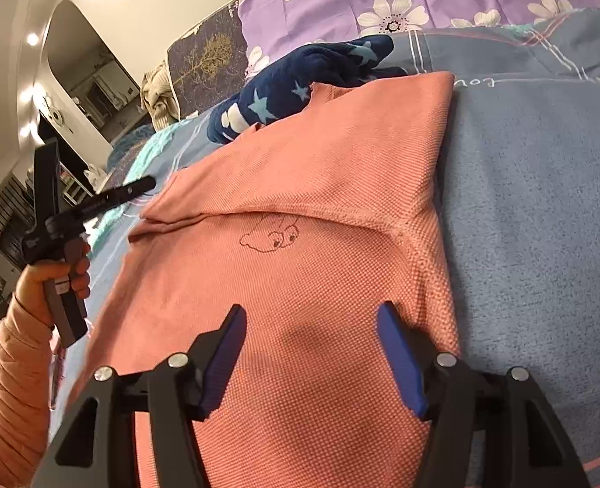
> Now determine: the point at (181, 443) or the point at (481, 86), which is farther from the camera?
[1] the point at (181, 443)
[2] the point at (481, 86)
2
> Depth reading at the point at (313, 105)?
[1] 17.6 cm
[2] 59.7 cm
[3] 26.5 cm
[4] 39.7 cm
3
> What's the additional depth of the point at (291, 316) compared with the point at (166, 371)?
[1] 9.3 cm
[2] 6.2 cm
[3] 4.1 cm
2
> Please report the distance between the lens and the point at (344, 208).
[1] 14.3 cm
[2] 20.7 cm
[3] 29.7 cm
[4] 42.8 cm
1
